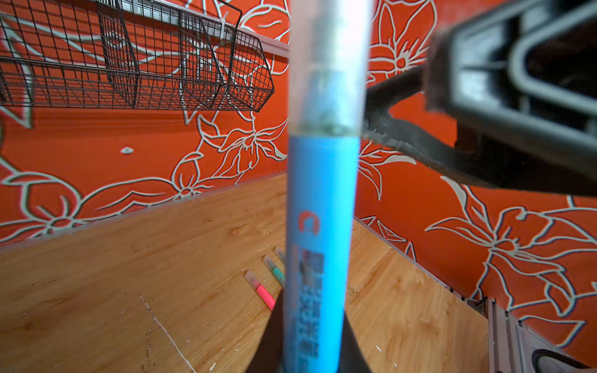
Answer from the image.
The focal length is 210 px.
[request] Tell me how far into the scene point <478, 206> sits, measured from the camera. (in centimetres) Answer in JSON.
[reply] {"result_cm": 56.3}
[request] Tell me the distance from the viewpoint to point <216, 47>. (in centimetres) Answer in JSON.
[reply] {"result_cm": 45.8}
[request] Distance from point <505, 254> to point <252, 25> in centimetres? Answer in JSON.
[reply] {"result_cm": 83.6}
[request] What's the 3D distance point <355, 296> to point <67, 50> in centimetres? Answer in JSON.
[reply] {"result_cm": 65.6}
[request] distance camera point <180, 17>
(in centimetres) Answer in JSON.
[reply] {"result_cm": 36.4}
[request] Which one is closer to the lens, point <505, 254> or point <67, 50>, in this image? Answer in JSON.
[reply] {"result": "point <67, 50>"}
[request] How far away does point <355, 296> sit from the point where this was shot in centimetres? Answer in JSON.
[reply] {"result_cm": 46.8}
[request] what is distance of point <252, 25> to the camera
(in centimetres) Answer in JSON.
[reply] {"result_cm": 49.5}
